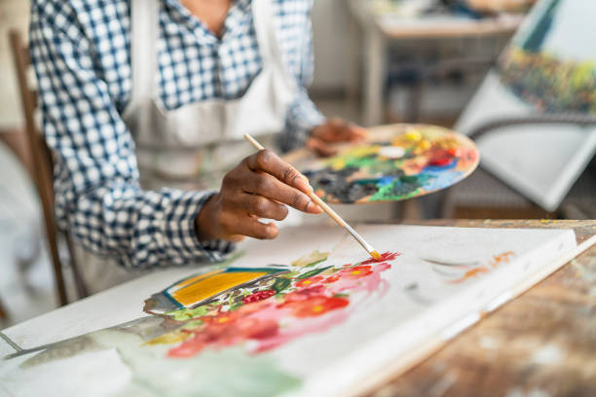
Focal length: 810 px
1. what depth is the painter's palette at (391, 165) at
127.0cm
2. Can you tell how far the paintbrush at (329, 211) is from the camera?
106.3cm
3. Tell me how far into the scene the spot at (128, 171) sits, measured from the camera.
132.2cm
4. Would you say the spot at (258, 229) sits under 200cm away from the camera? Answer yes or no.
yes
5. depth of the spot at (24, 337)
104.4cm
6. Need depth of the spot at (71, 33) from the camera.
125.8cm
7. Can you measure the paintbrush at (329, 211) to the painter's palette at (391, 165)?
24.1cm
